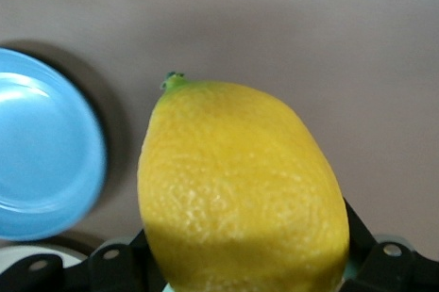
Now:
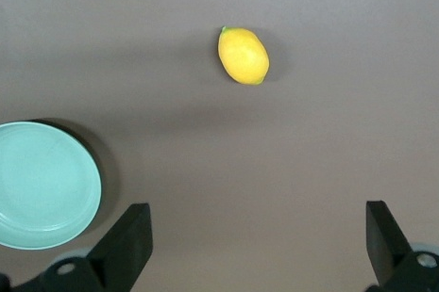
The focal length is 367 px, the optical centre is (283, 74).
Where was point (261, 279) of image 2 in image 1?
out of view
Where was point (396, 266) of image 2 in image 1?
on the gripper
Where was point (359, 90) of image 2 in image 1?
out of view
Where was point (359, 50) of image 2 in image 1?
out of view
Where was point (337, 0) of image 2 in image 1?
out of view
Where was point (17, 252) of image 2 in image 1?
out of view
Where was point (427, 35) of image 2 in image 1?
out of view
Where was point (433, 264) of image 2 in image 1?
on the gripper
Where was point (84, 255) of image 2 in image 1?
on the gripper
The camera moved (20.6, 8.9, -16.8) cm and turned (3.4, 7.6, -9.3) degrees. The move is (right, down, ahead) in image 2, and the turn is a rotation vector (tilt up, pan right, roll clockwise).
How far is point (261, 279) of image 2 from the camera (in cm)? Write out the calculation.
Match in image 1: out of view, so can't triangulate
Depth by eye ≈ 60.5 cm
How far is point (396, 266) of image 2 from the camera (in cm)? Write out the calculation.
Match in image 1: it moves with the camera, so can't triangulate
Depth by eye ≈ 11.1 cm
